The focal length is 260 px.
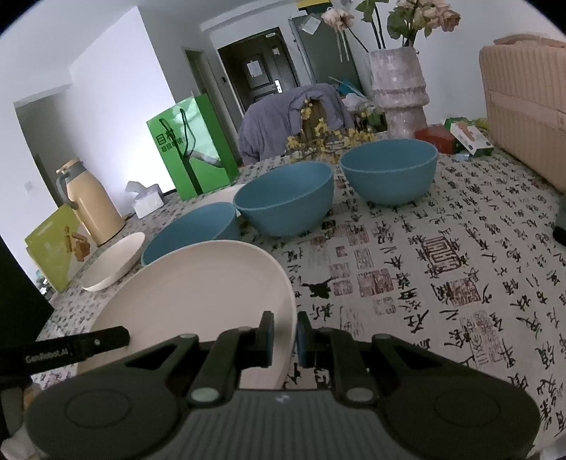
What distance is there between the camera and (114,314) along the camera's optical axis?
20.0 centimetres

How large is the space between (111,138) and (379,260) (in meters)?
3.761

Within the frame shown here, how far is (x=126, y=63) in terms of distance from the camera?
208.3 cm

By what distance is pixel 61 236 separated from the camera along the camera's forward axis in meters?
0.604

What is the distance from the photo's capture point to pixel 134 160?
2.923m

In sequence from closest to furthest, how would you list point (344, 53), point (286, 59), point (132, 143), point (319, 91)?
point (319, 91)
point (344, 53)
point (132, 143)
point (286, 59)

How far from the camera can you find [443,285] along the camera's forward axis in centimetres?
23.0

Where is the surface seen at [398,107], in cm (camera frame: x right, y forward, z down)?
(27.1, 50.8, -35.0)

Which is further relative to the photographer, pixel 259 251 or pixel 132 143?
pixel 132 143

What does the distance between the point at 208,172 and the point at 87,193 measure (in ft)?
1.455

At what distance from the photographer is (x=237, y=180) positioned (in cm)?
72.3

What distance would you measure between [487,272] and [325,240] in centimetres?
21.6

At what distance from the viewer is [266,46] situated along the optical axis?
3705 mm

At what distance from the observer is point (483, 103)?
60.5 centimetres

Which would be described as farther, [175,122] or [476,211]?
[175,122]

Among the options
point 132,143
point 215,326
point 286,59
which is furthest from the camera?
point 286,59

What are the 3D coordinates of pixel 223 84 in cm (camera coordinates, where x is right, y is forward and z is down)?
(-108.8, 395.2, -308.7)

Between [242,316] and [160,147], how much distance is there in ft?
2.255

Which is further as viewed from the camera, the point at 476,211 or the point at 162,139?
the point at 162,139

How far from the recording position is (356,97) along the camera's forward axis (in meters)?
1.925

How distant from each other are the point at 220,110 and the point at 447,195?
4325 millimetres

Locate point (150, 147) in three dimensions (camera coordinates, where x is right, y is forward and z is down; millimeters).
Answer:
(-1673, 2799, -1360)

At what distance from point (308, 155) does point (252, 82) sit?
4.658 m
